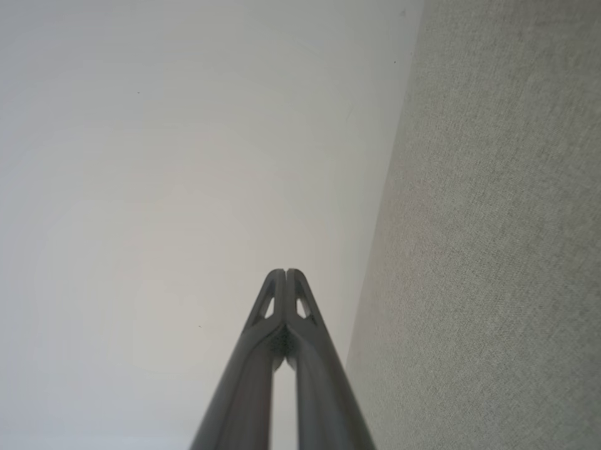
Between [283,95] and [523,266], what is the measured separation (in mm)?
452

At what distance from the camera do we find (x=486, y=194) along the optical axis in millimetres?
190

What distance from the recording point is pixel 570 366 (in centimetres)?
13.6

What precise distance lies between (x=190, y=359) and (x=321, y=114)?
70.3cm

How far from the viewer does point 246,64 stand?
1.605ft

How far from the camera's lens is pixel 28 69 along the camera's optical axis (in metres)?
0.457

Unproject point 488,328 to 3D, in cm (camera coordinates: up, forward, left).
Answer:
(-6.0, 18.5, -10.9)

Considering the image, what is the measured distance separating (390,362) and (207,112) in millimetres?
462

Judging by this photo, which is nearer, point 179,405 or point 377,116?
point 377,116

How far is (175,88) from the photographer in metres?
0.497

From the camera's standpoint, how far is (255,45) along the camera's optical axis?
0.476 meters

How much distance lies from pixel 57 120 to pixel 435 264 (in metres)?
0.616

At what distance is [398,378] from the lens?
0.306m

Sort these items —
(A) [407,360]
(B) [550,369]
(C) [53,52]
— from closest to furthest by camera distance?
(B) [550,369]
(A) [407,360]
(C) [53,52]

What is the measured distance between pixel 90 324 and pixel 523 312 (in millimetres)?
889

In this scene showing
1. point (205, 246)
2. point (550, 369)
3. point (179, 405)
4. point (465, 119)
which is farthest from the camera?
point (179, 405)

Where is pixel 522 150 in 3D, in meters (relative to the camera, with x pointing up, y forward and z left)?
(0.038, 0.164, -0.114)

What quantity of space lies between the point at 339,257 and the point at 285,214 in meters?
0.163

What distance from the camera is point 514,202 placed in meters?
0.168

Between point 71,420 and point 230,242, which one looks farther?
point 71,420

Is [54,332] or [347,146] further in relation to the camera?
[54,332]

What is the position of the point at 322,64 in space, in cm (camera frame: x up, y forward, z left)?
(25.8, 49.9, -3.4)

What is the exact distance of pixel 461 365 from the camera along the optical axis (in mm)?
208
